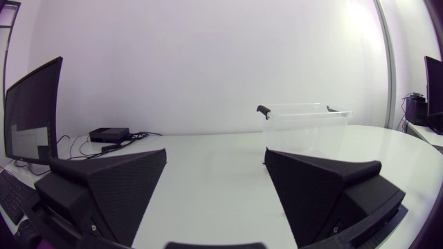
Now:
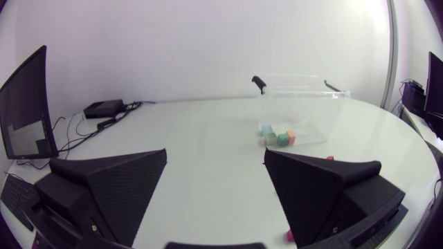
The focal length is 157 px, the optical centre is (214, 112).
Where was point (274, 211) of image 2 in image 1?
[284, 232]
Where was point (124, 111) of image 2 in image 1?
[129, 140]
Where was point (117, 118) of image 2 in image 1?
[122, 145]
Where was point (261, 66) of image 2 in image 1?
[266, 100]
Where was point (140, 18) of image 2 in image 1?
[151, 50]
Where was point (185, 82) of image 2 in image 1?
[191, 116]
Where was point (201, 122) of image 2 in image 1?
[207, 152]
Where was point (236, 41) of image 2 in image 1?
[241, 75]
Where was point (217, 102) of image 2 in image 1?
[223, 136]
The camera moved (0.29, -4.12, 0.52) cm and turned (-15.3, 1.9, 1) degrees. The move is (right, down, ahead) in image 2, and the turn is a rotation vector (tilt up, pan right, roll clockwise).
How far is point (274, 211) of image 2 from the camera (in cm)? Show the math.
Match in image 1: (284, 232)
Lens distortion: too large to triangulate
Depth by eye ≈ 24.9 cm
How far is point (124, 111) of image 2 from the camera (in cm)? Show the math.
Match in image 1: (129, 140)
Lens distortion: too large to triangulate
Depth by eye ≈ 72.4 cm
